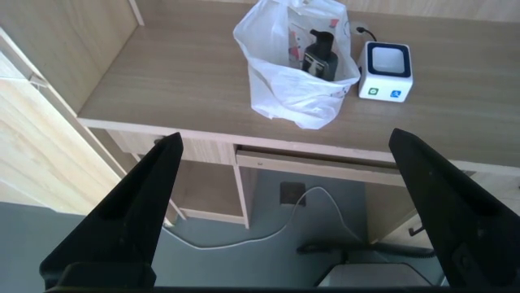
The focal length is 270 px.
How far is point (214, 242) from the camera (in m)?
1.069
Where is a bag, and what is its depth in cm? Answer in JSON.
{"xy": [295, 97], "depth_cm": 46.9}
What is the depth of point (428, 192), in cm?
9.9
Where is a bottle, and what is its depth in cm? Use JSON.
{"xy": [320, 58], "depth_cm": 48.4}
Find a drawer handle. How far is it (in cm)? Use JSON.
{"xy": [414, 232], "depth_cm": 79.1}
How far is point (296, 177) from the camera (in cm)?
122.9
